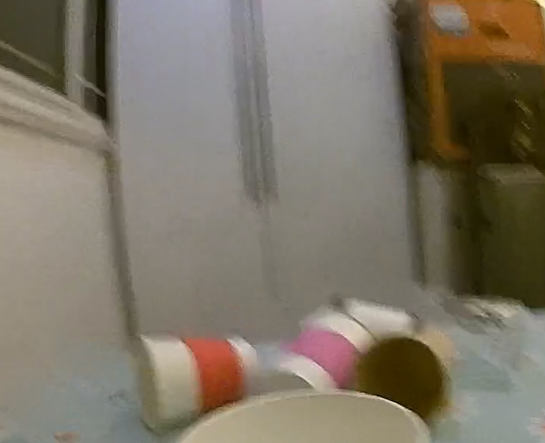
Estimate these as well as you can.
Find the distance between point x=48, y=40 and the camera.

The camera is 50.4in from point x=48, y=40.

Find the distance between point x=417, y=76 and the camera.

The camera is 58.7in from point x=417, y=76.

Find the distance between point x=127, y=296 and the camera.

The camera is 64.6in from point x=127, y=296.

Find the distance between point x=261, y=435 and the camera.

The camera is 6.1in from point x=261, y=435.

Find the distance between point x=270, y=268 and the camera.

The camera is 63.9in from point x=270, y=268.

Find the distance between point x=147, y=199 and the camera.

The camera is 64.6in from point x=147, y=199.

